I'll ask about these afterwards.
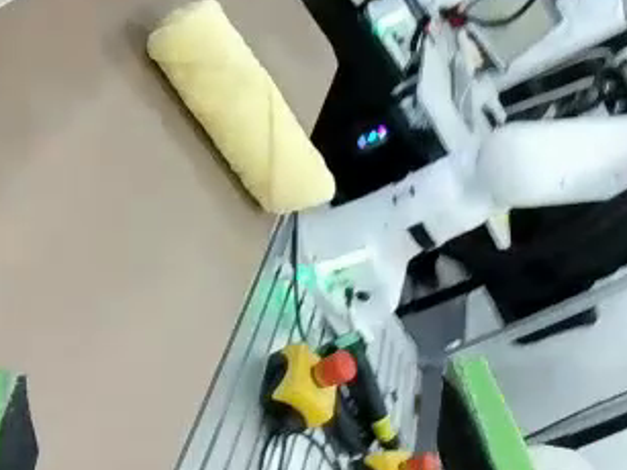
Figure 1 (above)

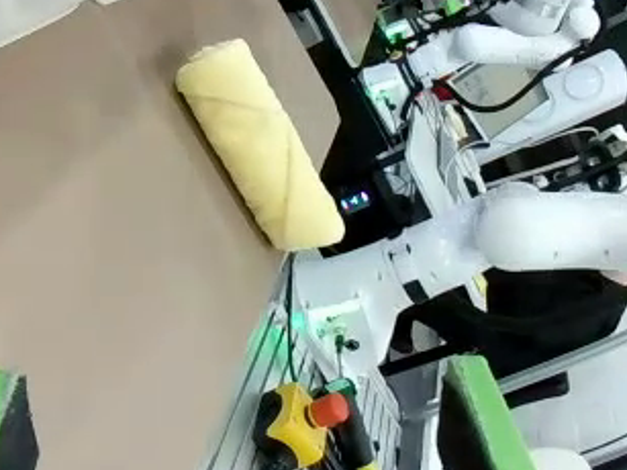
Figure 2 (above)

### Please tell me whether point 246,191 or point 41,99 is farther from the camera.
point 246,191

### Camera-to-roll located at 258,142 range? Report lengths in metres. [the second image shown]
about 0.694 m

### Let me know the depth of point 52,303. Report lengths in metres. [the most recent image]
about 0.429 m

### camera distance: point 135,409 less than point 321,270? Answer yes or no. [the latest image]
yes

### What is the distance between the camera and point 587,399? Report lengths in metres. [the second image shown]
about 2.852 m

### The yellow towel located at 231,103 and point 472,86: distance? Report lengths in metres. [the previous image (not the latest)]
about 2.443 m

